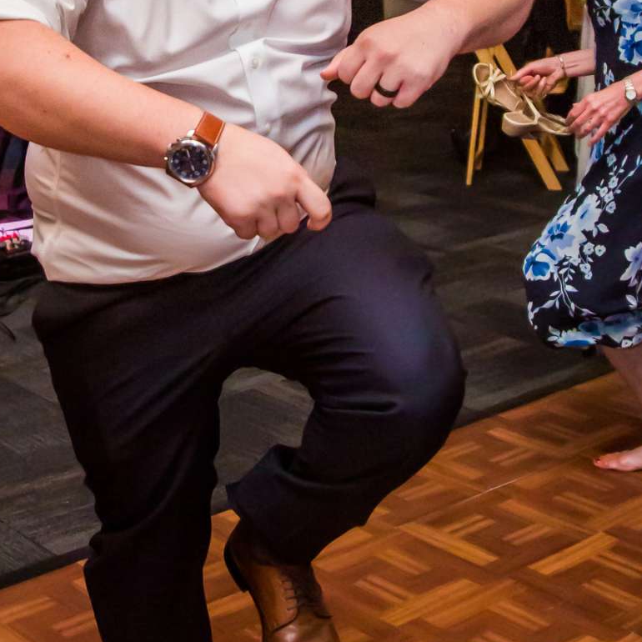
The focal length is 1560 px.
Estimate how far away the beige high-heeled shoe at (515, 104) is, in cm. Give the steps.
Opposite edges: (475, 63), (568, 136)
Real size parallel to the image plane: about 29.0 cm
Apparent size = sqrt((568 - 475)^2 + (136 - 63)^2) = 118 px
Depth = focal length * real size / apparent size = 1560 * 29.0 / 118 = 383.4 cm
